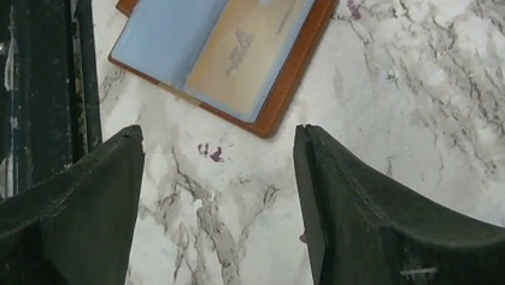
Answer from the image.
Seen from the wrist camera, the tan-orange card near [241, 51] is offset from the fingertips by 0.8cm to the right.
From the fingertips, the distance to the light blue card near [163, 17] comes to 21.6cm.
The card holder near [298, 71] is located 15.4cm from the end effector's fingertips.
